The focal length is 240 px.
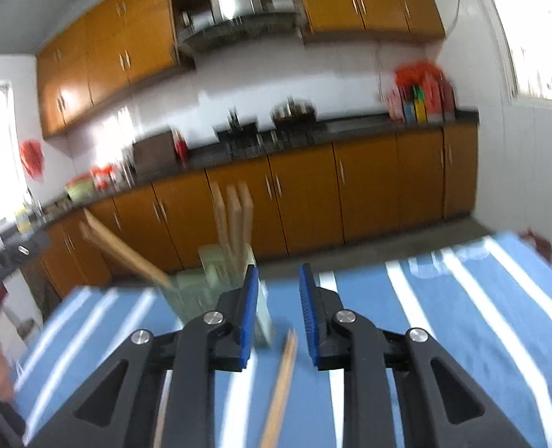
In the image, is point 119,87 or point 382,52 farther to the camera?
point 382,52

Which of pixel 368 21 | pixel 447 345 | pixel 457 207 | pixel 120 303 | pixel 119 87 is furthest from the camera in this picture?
pixel 457 207

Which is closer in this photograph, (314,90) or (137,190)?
(137,190)

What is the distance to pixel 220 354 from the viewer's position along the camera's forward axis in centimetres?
6.8

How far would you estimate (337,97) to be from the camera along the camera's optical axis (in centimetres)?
167.9

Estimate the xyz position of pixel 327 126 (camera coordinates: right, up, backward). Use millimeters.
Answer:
(405, 763, -1755)

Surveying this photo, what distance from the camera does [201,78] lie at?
1.61 meters

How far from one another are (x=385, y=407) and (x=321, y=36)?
1854mm

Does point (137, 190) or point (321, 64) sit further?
point (321, 64)

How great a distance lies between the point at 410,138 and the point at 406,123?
228mm

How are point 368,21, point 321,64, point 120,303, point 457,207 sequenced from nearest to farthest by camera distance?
point 120,303
point 368,21
point 457,207
point 321,64

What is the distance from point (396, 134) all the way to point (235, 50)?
1.37 metres

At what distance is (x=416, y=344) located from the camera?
6.2 centimetres

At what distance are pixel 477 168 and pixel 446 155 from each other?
1.237ft

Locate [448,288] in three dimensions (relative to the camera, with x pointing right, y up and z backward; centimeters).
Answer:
(30.2, -11.7, -33.4)

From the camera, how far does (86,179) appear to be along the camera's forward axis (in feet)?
5.62

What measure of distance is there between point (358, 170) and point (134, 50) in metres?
1.78

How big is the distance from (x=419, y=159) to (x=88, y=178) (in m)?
2.71

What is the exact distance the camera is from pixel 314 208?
1468 millimetres

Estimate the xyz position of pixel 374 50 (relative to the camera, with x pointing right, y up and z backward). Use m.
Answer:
(0.816, 1.428, -1.491)

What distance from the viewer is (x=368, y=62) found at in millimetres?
1539

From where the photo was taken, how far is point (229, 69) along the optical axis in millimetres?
1590

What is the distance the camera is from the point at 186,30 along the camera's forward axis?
135.7 centimetres
